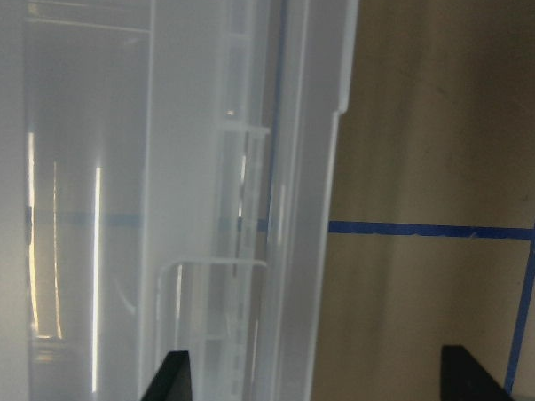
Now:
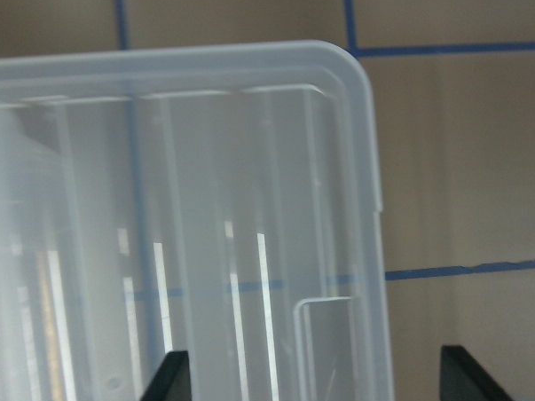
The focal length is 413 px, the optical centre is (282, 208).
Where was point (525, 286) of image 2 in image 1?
out of view
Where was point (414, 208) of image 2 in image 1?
out of view
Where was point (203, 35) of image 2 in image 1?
out of view
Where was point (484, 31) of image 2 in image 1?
out of view
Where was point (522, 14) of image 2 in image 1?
out of view
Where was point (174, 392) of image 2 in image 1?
on the gripper
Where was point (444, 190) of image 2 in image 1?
out of view
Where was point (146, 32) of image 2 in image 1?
out of view
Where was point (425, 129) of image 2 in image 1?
out of view
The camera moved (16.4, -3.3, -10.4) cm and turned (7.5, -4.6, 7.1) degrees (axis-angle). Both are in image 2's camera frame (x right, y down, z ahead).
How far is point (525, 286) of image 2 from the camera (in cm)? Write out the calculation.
Match in image 1: out of view, so can't triangulate
Estimated depth ≈ 45.8 cm
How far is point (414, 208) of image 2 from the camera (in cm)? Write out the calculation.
Match in image 1: out of view, so can't triangulate
Estimated depth ≈ 44.6 cm
